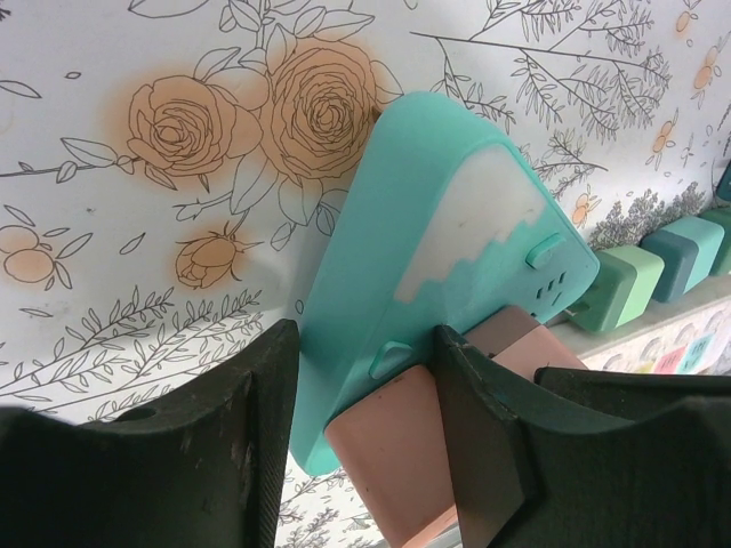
- measured depth of pixel (x=627, y=154): 0.226m.
- pixel (x=235, y=30) / pixel (x=627, y=154) distance: 0.202m.
- range to pixel (x=385, y=45): 0.135m.
- pixel (x=705, y=249) or pixel (x=235, y=30) in front: Pixel (x=235, y=30).
